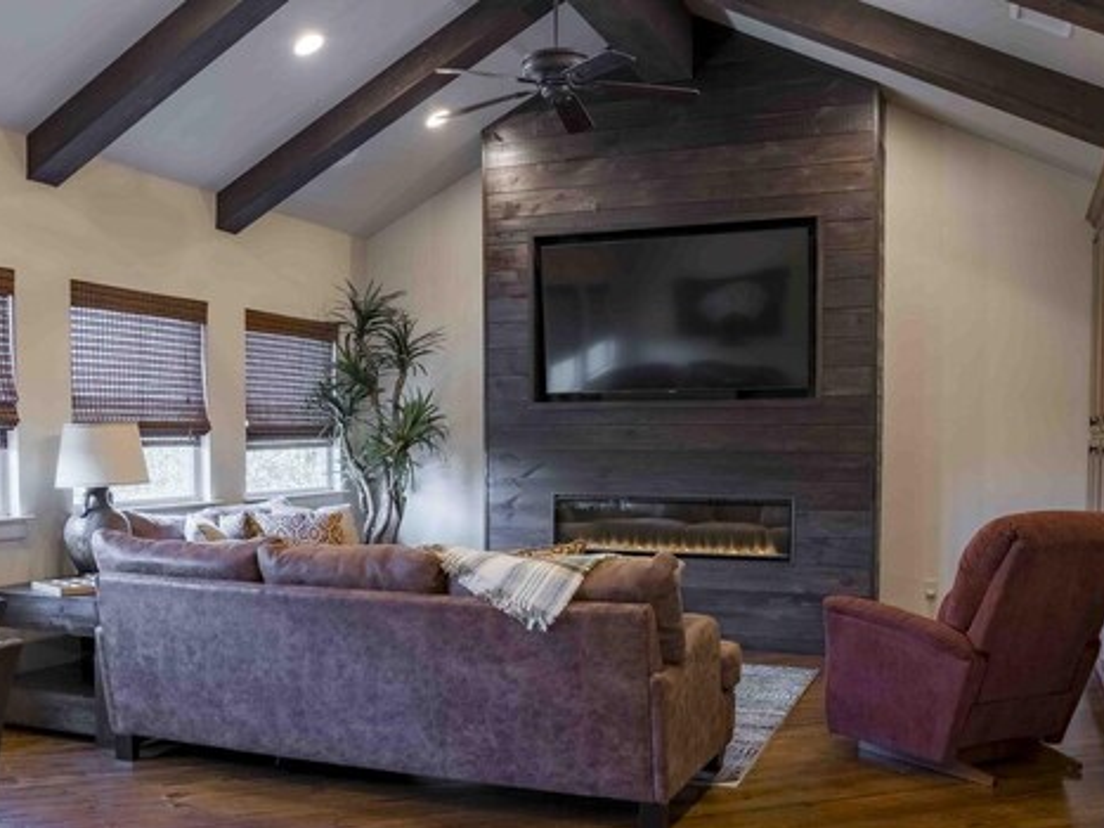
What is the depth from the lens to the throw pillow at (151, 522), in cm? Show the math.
Edges: (119, 511), (183, 518)
Physical size parallel to the image plane ≈ 32.1 cm
Size in pixels = sqrt((183 - 119)^2 + (518 - 511)^2) = 64 px
Focal length ≈ 1170 px
Distance from the camera = focal length * physical size / size in pixels = 1170 * 32.1 / 64 = 586.8 cm
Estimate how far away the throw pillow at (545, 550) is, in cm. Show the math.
Edges: (512, 554), (587, 543)
Physical size parallel to the image plane ≈ 26.3 cm
Size in pixels = sqrt((587 - 512)^2 + (554 - 543)^2) = 76 px
Distance from the camera = focal length * physical size / size in pixels = 1170 * 26.3 / 76 = 404.9 cm
